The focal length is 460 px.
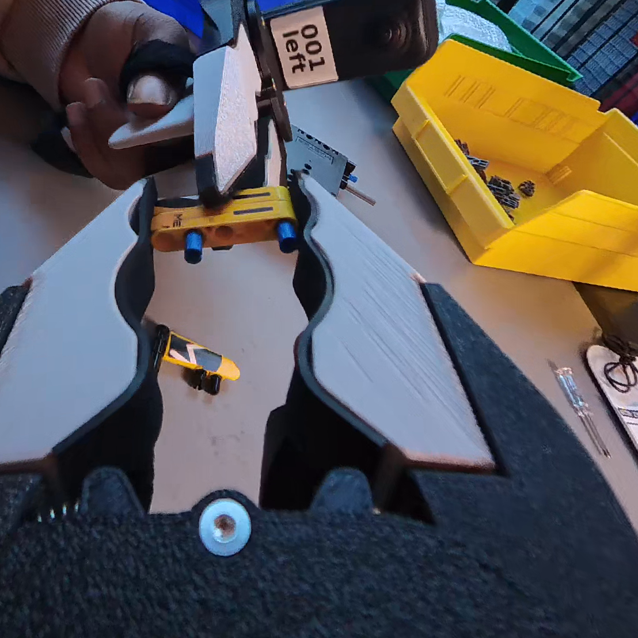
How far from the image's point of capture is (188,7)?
0.378 metres

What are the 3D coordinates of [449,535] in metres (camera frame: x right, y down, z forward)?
(0.014, 0.024, 0.064)

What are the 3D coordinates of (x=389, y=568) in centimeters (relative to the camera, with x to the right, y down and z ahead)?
(0.6, 2.5, 5.7)

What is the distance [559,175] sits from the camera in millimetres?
637

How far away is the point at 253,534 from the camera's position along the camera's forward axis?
57mm

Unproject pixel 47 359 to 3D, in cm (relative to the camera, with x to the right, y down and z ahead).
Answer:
(-4.5, 0.6, 7.2)

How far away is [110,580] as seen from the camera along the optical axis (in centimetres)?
5.0

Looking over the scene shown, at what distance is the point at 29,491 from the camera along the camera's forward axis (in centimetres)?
5.8

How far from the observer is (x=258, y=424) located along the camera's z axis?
0.236 meters

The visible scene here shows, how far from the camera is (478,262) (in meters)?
0.422

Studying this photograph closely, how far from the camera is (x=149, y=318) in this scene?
229 mm

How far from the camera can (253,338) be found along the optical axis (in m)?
0.259
